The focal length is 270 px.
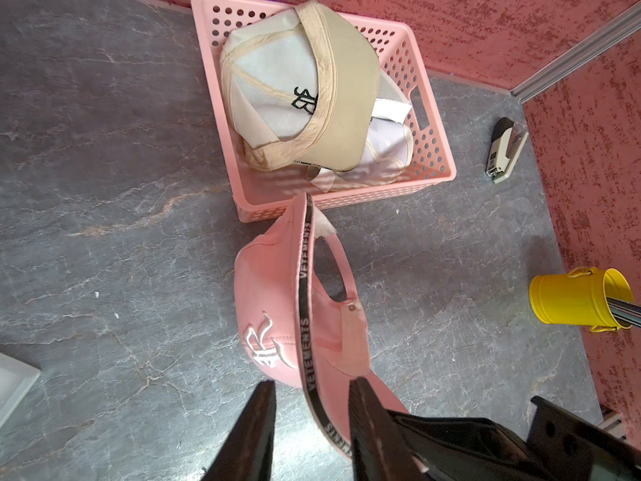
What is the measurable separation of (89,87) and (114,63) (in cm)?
4.3

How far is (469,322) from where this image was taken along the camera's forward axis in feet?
1.598

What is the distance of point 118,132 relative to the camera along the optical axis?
0.319 metres

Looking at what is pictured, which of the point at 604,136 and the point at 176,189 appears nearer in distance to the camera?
the point at 176,189

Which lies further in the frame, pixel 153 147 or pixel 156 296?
pixel 153 147

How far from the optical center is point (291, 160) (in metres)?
0.351

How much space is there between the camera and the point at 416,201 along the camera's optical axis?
49.4cm

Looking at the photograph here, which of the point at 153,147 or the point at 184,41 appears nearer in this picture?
the point at 153,147

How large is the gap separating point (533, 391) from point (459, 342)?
0.637 ft

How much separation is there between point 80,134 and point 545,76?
93.8cm

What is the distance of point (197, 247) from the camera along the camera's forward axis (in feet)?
1.084

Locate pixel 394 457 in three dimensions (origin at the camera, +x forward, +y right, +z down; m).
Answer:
(0.062, 0.017, 0.046)

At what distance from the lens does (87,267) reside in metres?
0.282

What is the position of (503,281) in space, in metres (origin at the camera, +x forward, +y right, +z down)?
(0.544, 0.360, 0.076)

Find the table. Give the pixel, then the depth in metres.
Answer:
[97, 208], 0.295 metres

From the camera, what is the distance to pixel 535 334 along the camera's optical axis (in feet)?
1.806

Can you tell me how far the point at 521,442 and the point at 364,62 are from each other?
0.413 metres

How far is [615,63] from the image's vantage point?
584 millimetres
